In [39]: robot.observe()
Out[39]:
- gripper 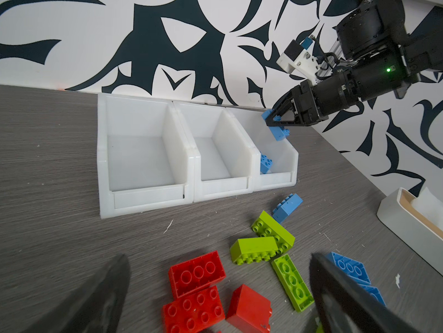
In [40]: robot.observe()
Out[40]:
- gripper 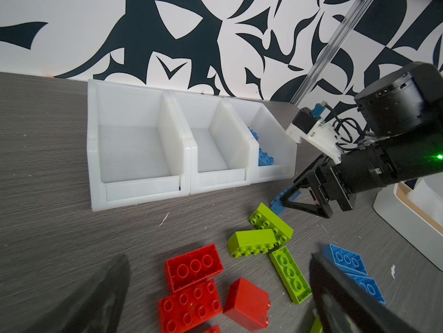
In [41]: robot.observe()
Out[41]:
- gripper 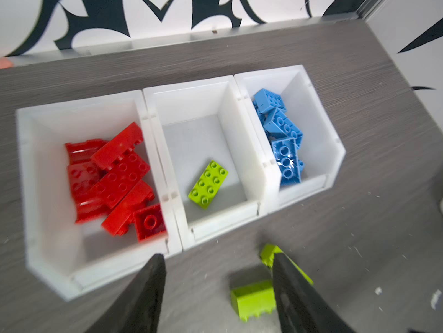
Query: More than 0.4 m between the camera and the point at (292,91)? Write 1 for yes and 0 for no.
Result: 0
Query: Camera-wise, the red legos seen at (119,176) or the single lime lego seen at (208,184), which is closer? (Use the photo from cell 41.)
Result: The red legos is nearer the lens.
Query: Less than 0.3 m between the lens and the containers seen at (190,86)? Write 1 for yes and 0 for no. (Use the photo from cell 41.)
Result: 1
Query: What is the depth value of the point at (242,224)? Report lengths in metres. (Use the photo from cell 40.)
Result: Maybe 0.312 m.
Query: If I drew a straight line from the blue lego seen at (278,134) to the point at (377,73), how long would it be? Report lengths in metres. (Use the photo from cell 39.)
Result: Just about 0.173 m.
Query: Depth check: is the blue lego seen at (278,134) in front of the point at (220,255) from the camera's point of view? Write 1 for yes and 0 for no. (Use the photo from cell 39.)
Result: 0
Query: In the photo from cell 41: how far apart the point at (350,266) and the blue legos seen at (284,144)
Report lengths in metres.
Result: Around 0.210 m, point to point.
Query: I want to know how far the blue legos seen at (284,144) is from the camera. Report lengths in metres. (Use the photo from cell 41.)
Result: The camera is 0.268 m from the blue legos seen at (284,144).
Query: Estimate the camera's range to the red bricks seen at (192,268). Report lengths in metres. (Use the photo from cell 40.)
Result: About 0.225 m from the camera.
